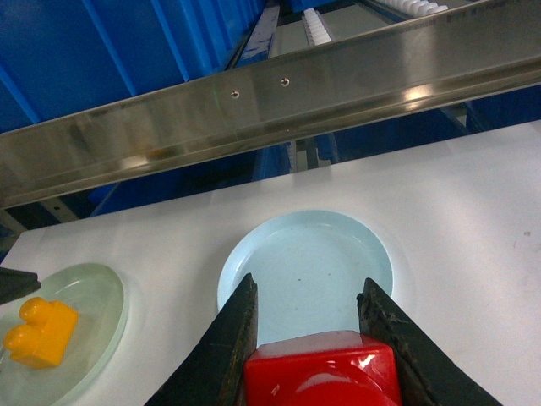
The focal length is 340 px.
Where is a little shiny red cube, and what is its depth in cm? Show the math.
Position in the image: (322, 370)
Opposite edges: (244, 368), (396, 368)
Size in the image = 396 - 244 = 152 px
Physical size: about 3.2 cm
Distance from the camera = focal length * physical size / size in the image = 340 * 3.2 / 152 = 7.2 cm
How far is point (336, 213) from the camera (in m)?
0.41
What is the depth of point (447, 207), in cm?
39.8
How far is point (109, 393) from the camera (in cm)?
33.9
